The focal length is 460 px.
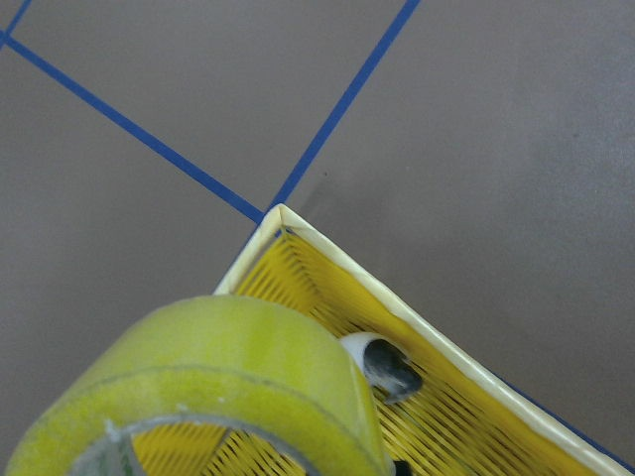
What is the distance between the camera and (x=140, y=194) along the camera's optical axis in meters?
0.405

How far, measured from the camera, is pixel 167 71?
421 mm

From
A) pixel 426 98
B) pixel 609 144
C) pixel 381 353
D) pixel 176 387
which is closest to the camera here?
pixel 176 387

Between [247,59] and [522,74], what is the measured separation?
0.727ft

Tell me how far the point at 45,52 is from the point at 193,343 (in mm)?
491

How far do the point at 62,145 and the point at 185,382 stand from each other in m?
0.420

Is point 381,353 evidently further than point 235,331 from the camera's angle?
Yes

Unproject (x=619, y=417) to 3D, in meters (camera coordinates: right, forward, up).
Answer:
(0.178, 0.268, -0.107)

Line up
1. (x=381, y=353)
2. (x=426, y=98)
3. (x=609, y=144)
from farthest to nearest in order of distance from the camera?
(x=426, y=98) > (x=609, y=144) > (x=381, y=353)

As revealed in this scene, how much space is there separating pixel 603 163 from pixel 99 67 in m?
0.443

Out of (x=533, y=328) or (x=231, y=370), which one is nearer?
(x=231, y=370)

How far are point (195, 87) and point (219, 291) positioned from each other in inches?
8.30

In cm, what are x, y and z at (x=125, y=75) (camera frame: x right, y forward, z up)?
(-18.3, 43.5, 15.3)

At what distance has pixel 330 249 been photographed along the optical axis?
272mm

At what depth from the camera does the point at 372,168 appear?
0.344m

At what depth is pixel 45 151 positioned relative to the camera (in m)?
0.450

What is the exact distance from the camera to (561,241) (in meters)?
0.295

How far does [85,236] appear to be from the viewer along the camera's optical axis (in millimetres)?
415

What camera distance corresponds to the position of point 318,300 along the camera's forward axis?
0.323m

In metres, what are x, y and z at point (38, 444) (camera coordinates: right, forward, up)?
(-0.065, 0.106, -0.049)

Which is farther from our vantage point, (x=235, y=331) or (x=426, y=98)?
(x=426, y=98)

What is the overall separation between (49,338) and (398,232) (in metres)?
0.322

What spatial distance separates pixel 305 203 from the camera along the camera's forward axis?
35.6 centimetres
